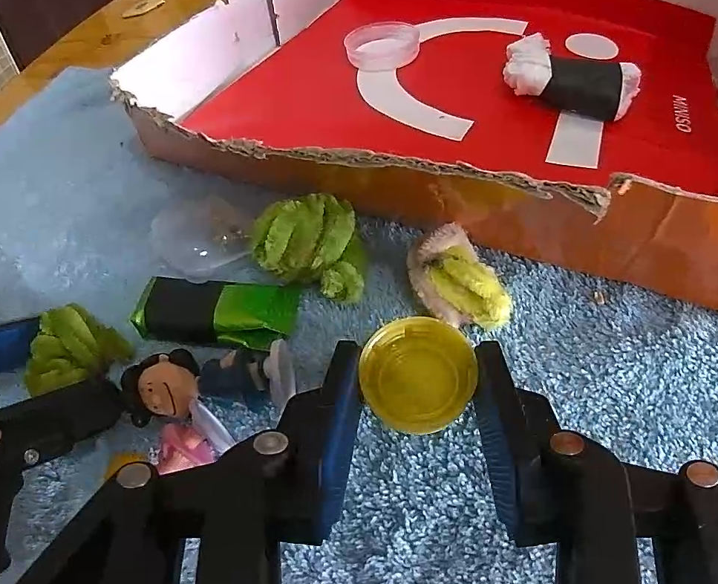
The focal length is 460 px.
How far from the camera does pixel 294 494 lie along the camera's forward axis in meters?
0.075

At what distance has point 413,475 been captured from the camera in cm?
11.7

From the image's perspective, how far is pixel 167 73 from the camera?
7.77 inches

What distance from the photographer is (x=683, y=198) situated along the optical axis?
8.0 centimetres

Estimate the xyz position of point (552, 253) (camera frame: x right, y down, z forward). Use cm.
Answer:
(6.0, -1.1, 13.4)

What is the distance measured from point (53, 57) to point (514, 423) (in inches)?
21.69

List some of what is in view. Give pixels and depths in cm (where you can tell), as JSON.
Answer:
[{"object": "orange cardboard box", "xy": [677, 240], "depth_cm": 9.5}, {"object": "round yellow lid", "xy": [418, 377], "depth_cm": 11.9}, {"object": "black-and-white roll", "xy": [575, 81], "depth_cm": 16.9}, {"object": "clear lid", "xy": [382, 43]}]

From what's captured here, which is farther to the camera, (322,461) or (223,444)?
(223,444)

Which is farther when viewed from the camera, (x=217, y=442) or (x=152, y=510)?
(x=217, y=442)

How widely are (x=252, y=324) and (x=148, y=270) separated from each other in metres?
0.064

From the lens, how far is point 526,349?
130mm

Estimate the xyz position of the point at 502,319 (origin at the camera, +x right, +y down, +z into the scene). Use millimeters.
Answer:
(42, 9, 130)

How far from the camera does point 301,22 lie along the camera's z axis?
268 millimetres

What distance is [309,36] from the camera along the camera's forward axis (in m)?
0.255

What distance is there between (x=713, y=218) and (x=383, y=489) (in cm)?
10.8

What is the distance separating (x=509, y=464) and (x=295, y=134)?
0.531 feet

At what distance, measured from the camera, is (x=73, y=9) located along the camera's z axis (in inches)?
36.60

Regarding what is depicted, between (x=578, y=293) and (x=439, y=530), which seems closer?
(x=439, y=530)
